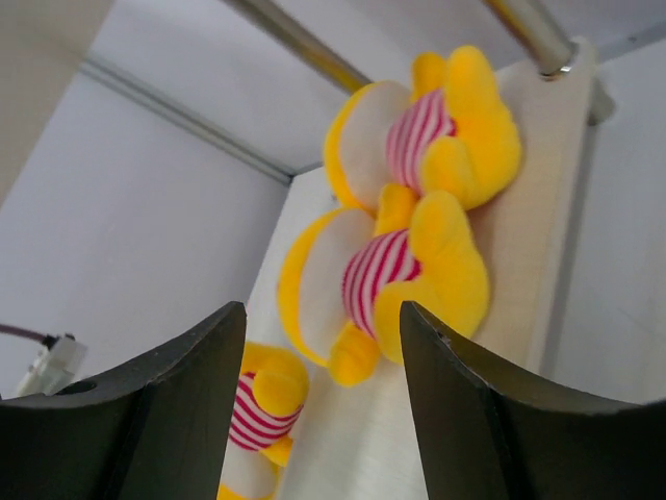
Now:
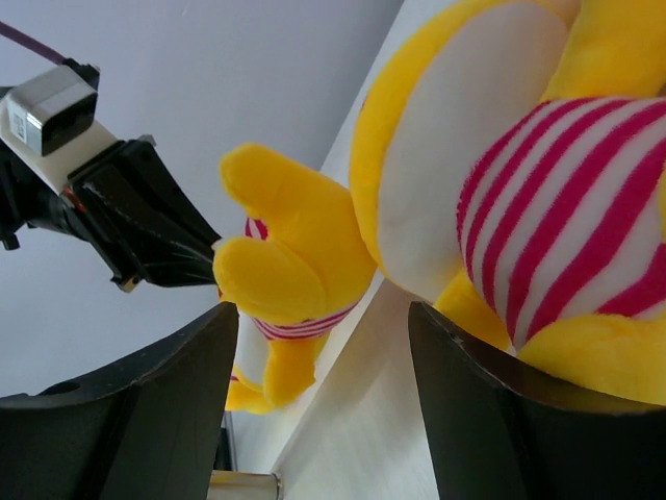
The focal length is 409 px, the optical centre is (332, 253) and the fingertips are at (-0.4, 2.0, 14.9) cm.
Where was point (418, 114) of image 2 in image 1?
[311, 260]
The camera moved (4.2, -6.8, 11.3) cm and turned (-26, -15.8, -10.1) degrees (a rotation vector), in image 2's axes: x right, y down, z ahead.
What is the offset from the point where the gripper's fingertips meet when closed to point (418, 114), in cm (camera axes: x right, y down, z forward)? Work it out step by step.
Same point in image 1: (311, 260)
Lens distortion: small
Corrected for the turn = (311, 260) rotated by (26, 15.8, 10.1) degrees = (448, 66)
Parallax in y = 66 - 114 = -48 px
Pixels from centre = 66 - 253 = -187 px
Depth = (focal length · move down - pixels from centre · move ahead) / parallax = (409 · (-6.8) - (-187) · 11.3) / (-48) = (-2781.2 - (-2113.1)) / (-48) = -668.1 / (-48) = 13.9 cm
Right of the camera = (x - centre x) · depth / focal length = (418 - 332) · 13.9 / 409 = 2.9 cm
Down from the camera = (y - centre y) · depth / focal length = (114 - 253) · 13.9 / 409 = -4.7 cm
Offset = (right, down, depth) - fingertips = (2.9, -4.7, 13.9) - (-0.4, 2.0, 14.9) = (3.3, -6.7, -1.0) cm
Would the fingertips close on that exact spot? no
